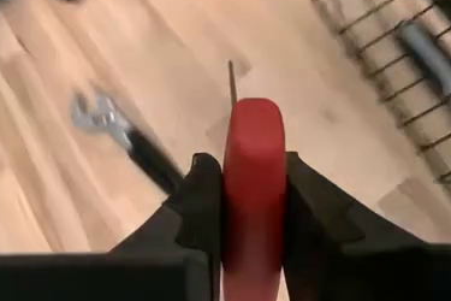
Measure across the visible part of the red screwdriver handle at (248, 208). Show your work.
Real span ≈ 1.2 cm
Endpoints: (227, 208), (284, 209)
Apparent span = sqrt((284 - 227)^2 + (209 - 208)^2) = 57 px
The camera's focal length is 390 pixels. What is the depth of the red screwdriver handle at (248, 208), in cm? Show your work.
Distance = focal length * real span / apparent span = 390 * 1.2 / 57 = 8.2 cm
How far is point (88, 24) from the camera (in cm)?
51.2
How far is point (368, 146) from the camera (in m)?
0.37
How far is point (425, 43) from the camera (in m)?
0.34
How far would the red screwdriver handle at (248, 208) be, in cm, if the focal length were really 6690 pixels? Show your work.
Distance = focal length * real span / apparent span = 6690 * 1.2 / 57 = 140.8 cm
